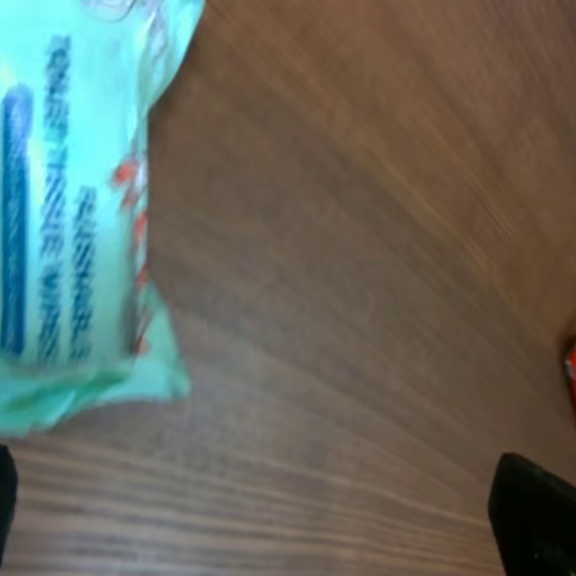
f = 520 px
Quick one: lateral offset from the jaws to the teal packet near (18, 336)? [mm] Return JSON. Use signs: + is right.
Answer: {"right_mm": -45}
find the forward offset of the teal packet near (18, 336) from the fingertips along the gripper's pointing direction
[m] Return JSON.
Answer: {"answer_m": 0.014}
